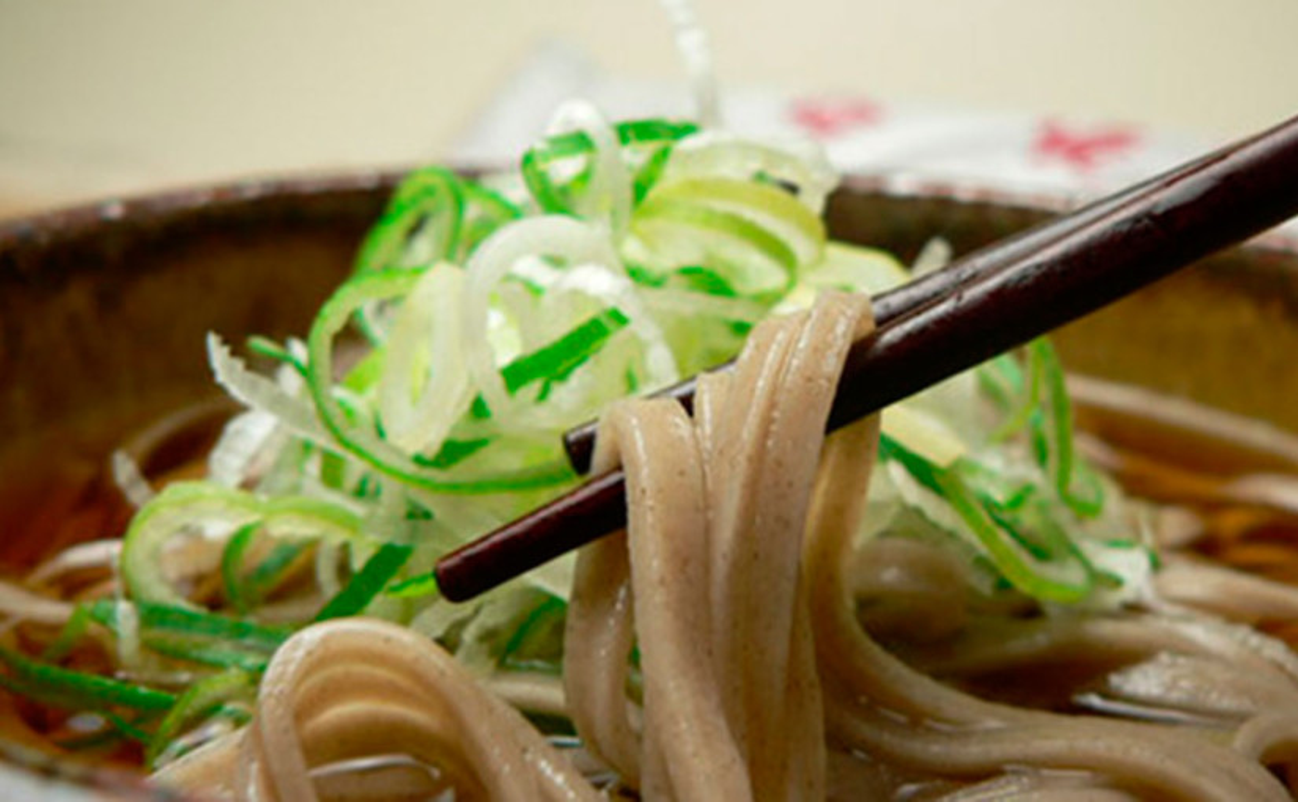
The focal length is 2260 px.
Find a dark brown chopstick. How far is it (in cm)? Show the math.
Position in the image: (954, 274)
Edges: (570, 450), (1262, 136)
Apparent size = √((1262 - 570)² + (450 - 136)²) = 760 px
Actual size ≈ 8.5 cm
Depth = focal length · actual size / apparent size = 2260 · 8.5 / 760 = 25.3 cm
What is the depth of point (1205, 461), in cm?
35.9
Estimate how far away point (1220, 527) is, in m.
0.34
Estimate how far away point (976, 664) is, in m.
0.28
